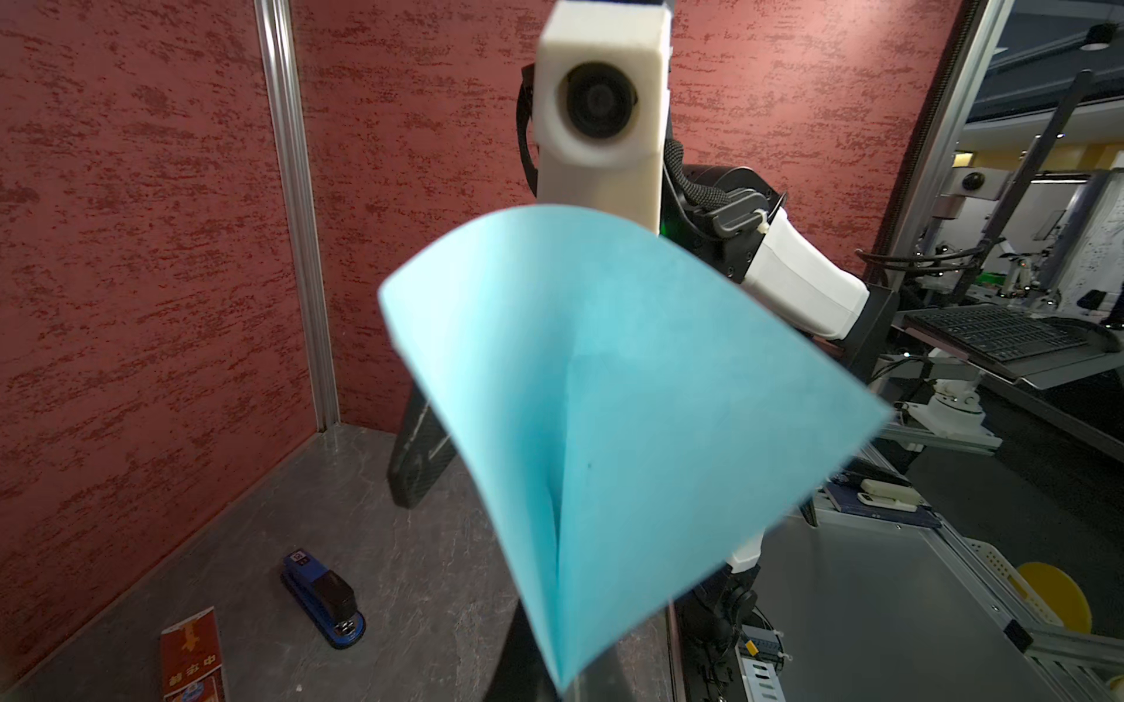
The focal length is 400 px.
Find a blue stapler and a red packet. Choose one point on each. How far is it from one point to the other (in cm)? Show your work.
Blue stapler: at (323, 599), depth ≈ 48.9 cm
Red packet: at (191, 659), depth ≈ 44.7 cm
Offset across the image ≈ 13.1 cm
Depth offset = 48.9 - 44.7 = 4.2 cm
Straight-line distance = sqrt(offset across the image^2 + depth offset^2) = sqrt(13.1^2 + 4.2^2) = 13.8 cm
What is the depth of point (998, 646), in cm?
57.1
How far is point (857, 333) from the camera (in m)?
0.366
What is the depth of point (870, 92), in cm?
57.7
